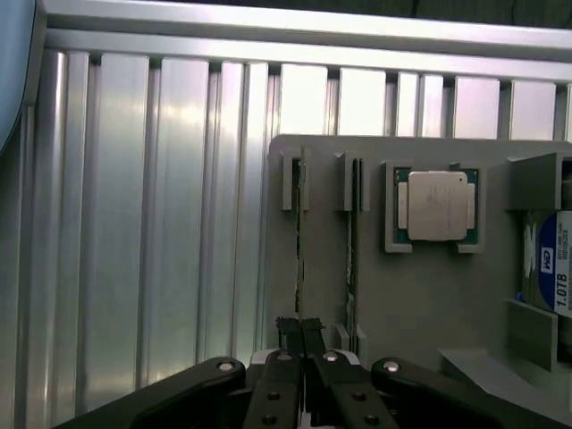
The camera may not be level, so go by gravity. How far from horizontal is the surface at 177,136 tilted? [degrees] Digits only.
0
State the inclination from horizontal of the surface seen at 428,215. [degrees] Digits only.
2
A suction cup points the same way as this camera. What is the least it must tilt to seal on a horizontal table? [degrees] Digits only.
2
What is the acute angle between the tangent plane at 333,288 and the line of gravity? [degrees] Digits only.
89
